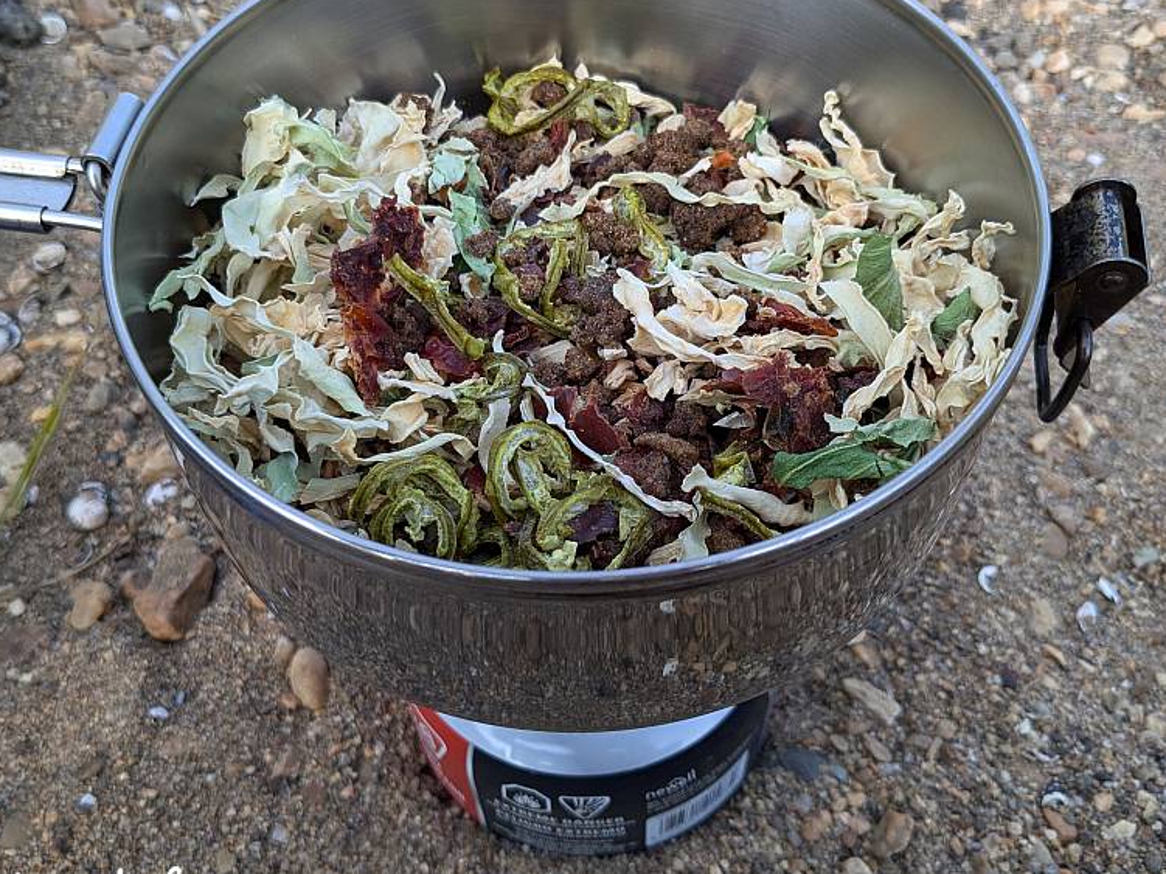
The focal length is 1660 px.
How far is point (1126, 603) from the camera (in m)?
0.408
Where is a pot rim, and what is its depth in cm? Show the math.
Pixel: (635, 575)
Edge pixels: (115, 334), (1050, 207)
Size in the image = √((1050 - 115)² + (334 - 207)²) = 944 px
Physical size ≈ 14.9 cm
Distance from the camera = focal length × physical size / size in the image = 1660 × 14.9 / 944 = 26.2 cm
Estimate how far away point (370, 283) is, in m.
0.311
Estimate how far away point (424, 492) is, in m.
0.288
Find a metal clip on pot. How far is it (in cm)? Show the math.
Pixel: (1086, 283)
Edge pixels: (1045, 419), (1118, 180)
Size in the image = √((1118 - 1045)² + (419 - 180)²) = 250 px
Physical size ≈ 4.2 cm
Distance from the camera = focal length × physical size / size in the image = 1660 × 4.2 / 250 = 27.9 cm
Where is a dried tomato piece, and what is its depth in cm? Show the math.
Pixel: (368, 291)
Edge pixels: (362, 396), (390, 196)
Size in the image = √((390 - 362)² + (396 - 196)²) = 202 px
Physical size ≈ 3.8 cm
Distance from the camera = focal length × physical size / size in the image = 1660 × 3.8 / 202 = 31.2 cm
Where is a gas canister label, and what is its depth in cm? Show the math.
Pixel: (598, 795)
Edge pixels: (452, 792), (747, 773)
Size in the image = √((747 - 452)² + (792 - 773)²) = 296 px
Physical size ≈ 6.4 cm
Distance from the camera = focal length × physical size / size in the image = 1660 × 6.4 / 296 = 35.9 cm
